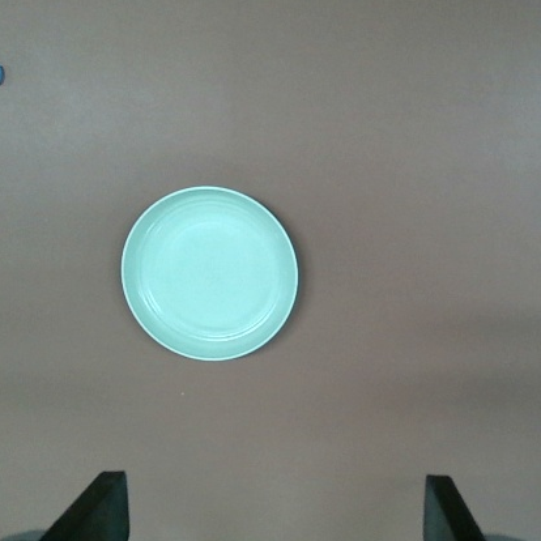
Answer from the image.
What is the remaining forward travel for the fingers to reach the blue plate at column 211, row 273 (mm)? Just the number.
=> 434
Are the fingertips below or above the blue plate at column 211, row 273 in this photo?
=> below
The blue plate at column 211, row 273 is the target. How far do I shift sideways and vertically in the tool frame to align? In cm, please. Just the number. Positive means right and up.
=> -10.5, 4.3
